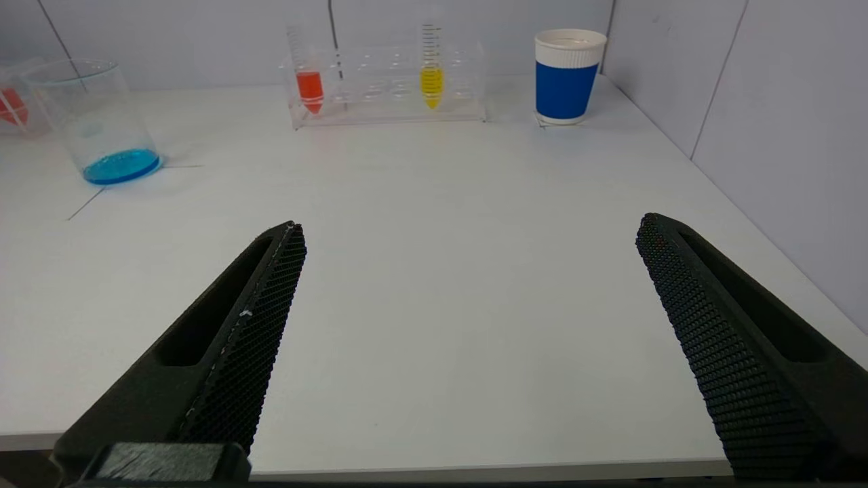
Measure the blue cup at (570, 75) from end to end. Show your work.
Real span: about 10.7 cm
Endpoints: (570, 29), (570, 123)
Span in the image = 123 - 29 = 94 px
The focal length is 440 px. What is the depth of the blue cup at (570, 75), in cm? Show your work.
Distance from the camera = focal length * real span / span in the image = 440 * 10.7 / 94 = 50.1 cm
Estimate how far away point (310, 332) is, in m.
0.280
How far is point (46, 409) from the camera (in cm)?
24.2
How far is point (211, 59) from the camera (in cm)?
65.4
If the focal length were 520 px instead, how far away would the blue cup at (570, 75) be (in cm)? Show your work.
Distance from the camera = focal length * real span / span in the image = 520 * 10.7 / 94 = 59.2 cm
